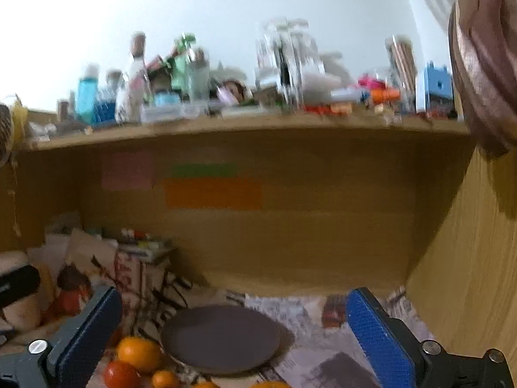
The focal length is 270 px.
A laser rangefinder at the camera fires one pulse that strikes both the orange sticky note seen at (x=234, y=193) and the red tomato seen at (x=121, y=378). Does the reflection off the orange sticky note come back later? yes
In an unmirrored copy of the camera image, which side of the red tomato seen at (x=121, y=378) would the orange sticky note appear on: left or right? right
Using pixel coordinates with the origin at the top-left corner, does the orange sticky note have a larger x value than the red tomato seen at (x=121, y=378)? yes
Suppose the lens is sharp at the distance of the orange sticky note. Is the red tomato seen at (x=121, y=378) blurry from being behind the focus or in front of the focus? in front of the focus
